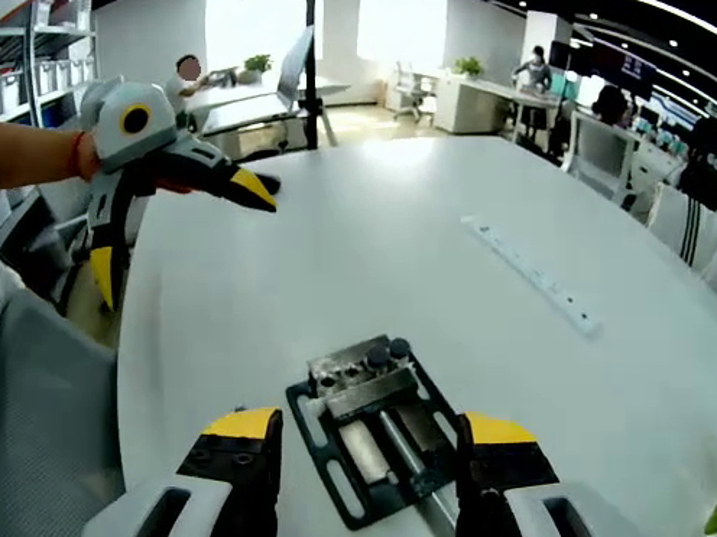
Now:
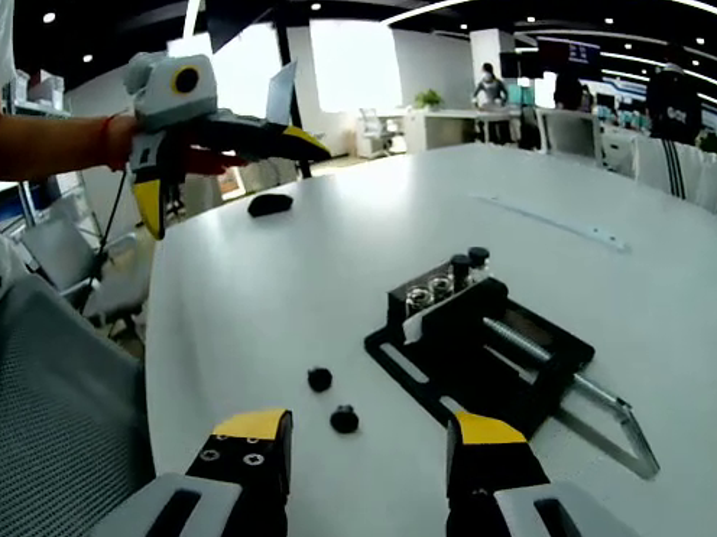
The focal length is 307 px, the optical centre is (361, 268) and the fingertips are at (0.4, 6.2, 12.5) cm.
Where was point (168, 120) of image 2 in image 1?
[123, 159]
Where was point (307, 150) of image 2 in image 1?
[251, 199]
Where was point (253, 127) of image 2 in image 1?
[205, 166]
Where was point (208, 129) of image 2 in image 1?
[163, 164]
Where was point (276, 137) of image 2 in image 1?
[225, 181]
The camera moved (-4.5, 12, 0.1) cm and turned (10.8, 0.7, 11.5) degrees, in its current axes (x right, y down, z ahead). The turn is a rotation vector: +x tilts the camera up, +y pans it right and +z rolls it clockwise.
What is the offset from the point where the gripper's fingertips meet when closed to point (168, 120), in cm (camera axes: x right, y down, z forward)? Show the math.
Same point in image 1: (123, 159)
Lens distortion: too large to triangulate
Depth by eye ≈ 20.4 cm
Right of the camera ≈ -16.7 cm
Down from the camera ≈ -12.9 cm
Offset = (right, down, depth) − fingertips = (-16.7, -12.9, 20.4) − (0.4, 6.2, 12.5) = (-17.1, -19.1, 7.9) cm
Between the fingers? no
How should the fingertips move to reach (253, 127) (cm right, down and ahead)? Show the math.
Same point in image 1: (205, 166)
Lens distortion: too large to triangulate
Depth by eye ≈ 24.1 cm
Right of the camera ≈ -9.6 cm
Down from the camera ≈ -12.6 cm
Offset = (right, down, depth) − fingertips = (-9.6, -12.6, 24.1) − (0.4, 6.2, 12.5) = (-10.0, -18.8, 11.6) cm
Between the fingers? no
